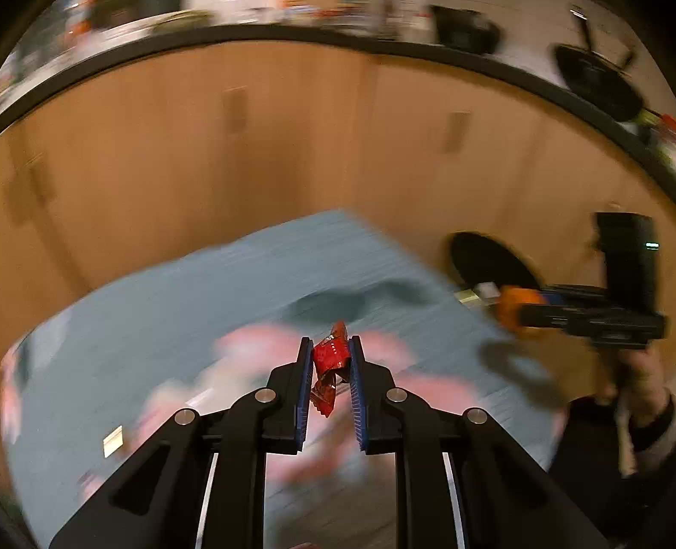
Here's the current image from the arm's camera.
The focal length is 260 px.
Q: Can you measure the point at 504,164 to the point at 266,407?
Options: 62.8 inches | 31.7 inches | 44.6 inches | 22.5 inches
A: 22.5 inches
Q: Could you figure out which of the point at 266,407 and the point at 479,204 is farther away?
Options: the point at 266,407 | the point at 479,204
A: the point at 479,204
Q: The point at 439,336 vs the point at 167,247: is the first one farther from the camera?
Options: Yes | No
A: No
Q: What is the distance between the camera and the point at 197,213?
Options: 83.7 inches | 21.4 inches | 42.3 inches | 165.5 inches
A: 21.4 inches
Q: From where this photo was taken, how far away is the point at 504,164?
Options: 27.9 inches | 9.9 inches | 16.6 inches
A: 16.6 inches
